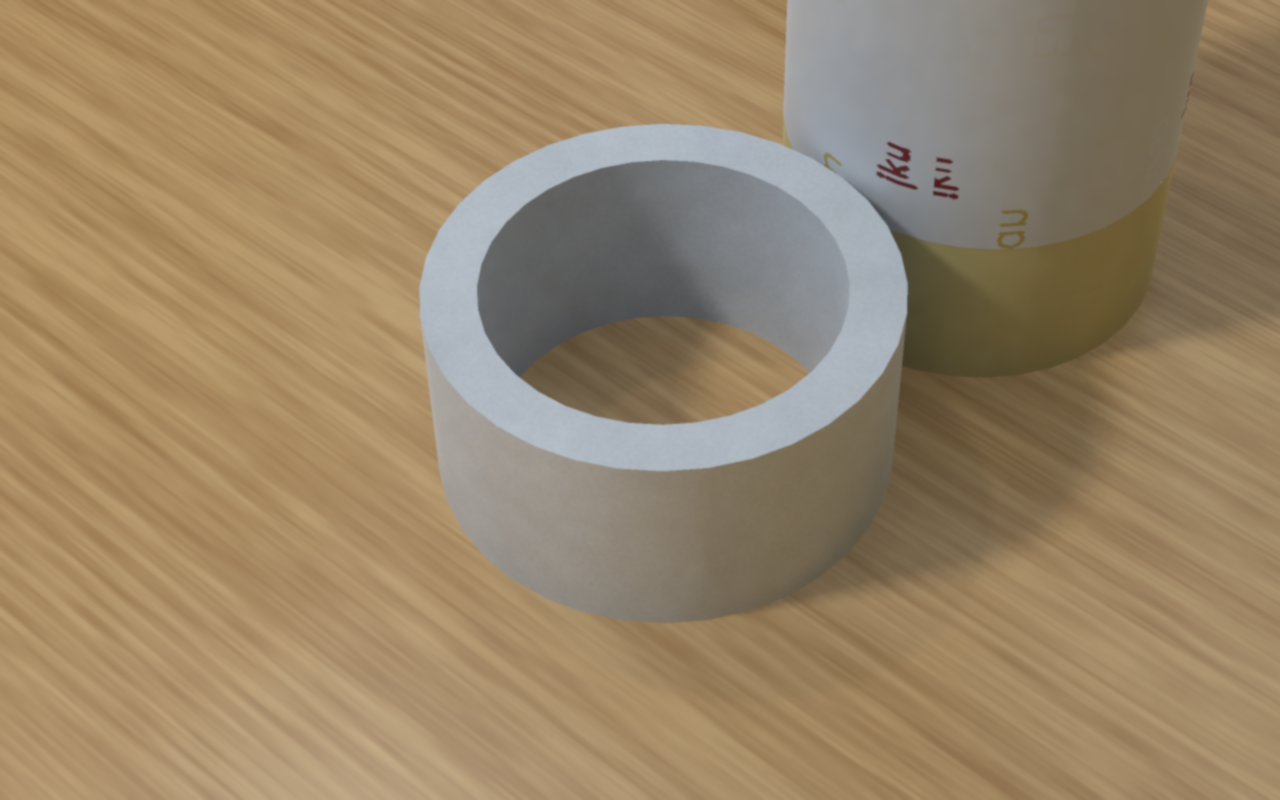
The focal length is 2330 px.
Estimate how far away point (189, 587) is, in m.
0.486
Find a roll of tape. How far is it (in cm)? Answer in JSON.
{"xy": [659, 256], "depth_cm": 52.2}
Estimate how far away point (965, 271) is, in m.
0.498
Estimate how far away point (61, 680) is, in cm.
47.1
